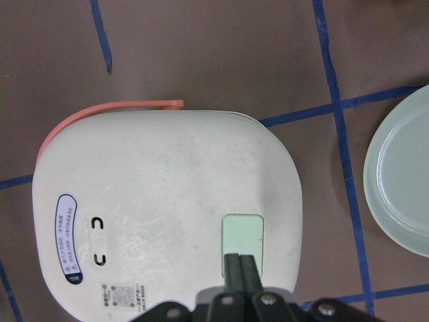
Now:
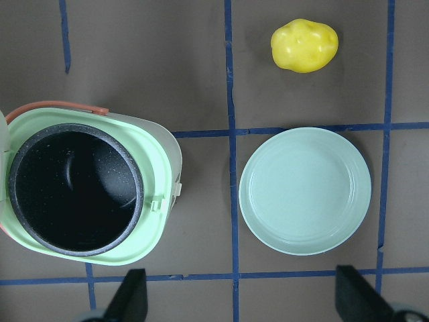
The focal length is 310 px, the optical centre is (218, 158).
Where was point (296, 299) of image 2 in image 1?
out of view
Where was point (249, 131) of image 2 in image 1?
[361, 100]
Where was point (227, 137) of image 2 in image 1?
[331, 114]
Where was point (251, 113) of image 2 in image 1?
[361, 75]
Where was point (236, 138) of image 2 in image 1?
[343, 113]
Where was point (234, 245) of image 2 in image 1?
[362, 257]
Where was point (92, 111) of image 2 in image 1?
[162, 107]
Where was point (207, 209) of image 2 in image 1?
[317, 215]
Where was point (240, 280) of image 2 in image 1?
[375, 301]
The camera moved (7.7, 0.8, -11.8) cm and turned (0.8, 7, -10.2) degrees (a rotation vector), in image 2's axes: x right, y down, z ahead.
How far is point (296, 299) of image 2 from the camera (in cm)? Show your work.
Match in image 1: out of view, so can't triangulate
Estimated depth ≈ 52.6 cm
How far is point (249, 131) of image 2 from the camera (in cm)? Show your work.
Match in image 1: (361, 100)
Lens distortion: small
Without the rotation = (361, 100) rotated by (-0.8, -7, 10.2) degrees = (324, 129)
Parallax in x = 324 - 249 = 75 px
Pixels from centre = 324 - 218 = 106 px
Depth = (focal length · move right - pixels from centre · move ahead) / parallax = (310 · 7.7 - 106 · (-11.8)) / 75 = (2387 - (-1250.8)) / 75 = 3637.8 / 75 = 48.5 cm
